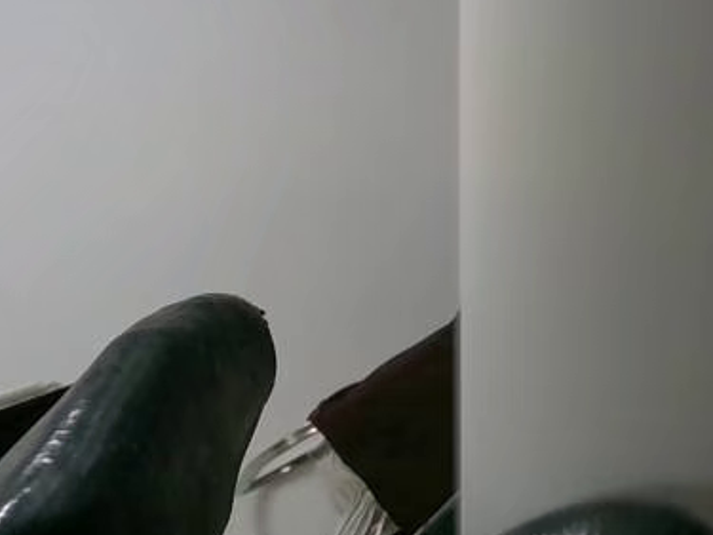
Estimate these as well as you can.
Operator: Seen from the camera, which is farther off, the surface at (x=259, y=499) or the surface at (x=641, y=35)?
Robot: the surface at (x=259, y=499)
Operator: Please report the distance between the lens and the surface at (x=613, y=461). A rough figure will do.
Robot: approx. 67 mm
Operator: Tell me how far into the scene the surface at (x=599, y=290) sits, measured from the camera. A rough figure will do.
Robot: approx. 68 mm
Operator: Along the viewing direction, how far away is the surface at (x=211, y=532)? A rough figure will do.
Robot: approx. 76 mm
Operator: Work out how far the surface at (x=502, y=160) is from the camera's viewpoint. A rough figure will do.
Robot: approx. 72 mm
Operator: How far does the surface at (x=691, y=419) lie from the point of view of this shot? A rough figure will do.
Robot: approx. 66 mm
